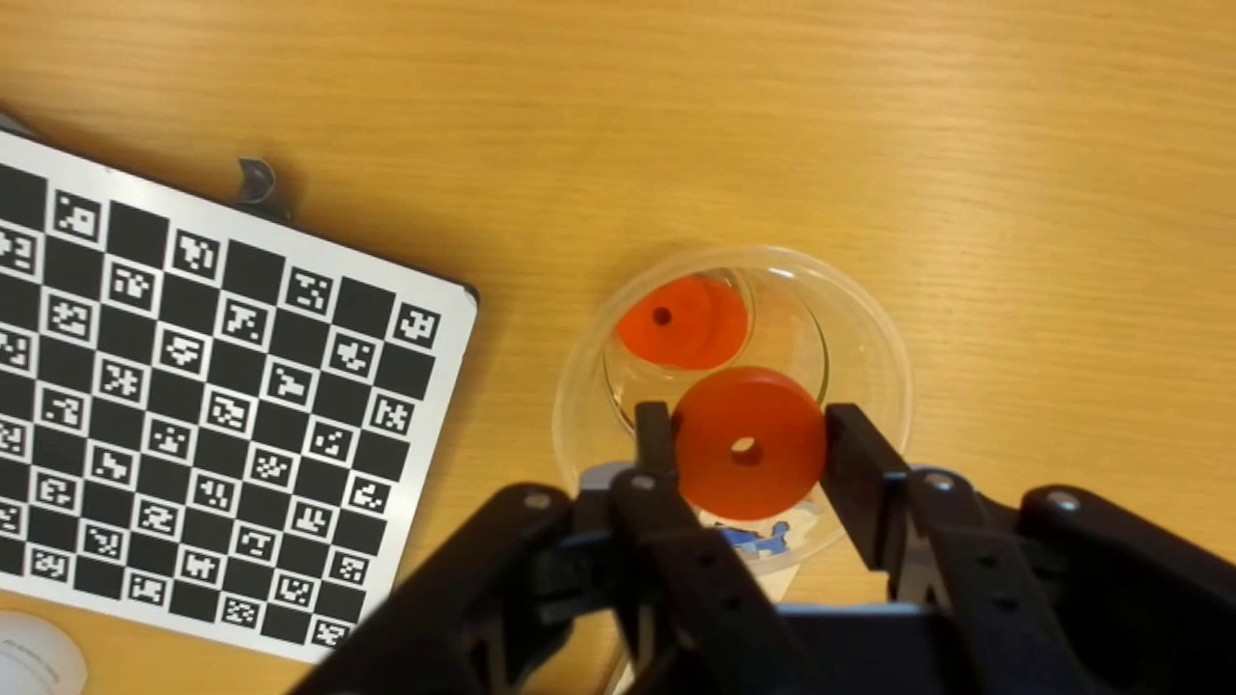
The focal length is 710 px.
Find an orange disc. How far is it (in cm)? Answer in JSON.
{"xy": [748, 421], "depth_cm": 16.5}
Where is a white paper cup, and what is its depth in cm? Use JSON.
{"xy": [41, 654], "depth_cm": 31.0}
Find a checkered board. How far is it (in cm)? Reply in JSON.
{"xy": [229, 353], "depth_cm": 26.8}
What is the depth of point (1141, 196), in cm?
28.4
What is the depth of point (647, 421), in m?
0.153
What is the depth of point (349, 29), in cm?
25.0
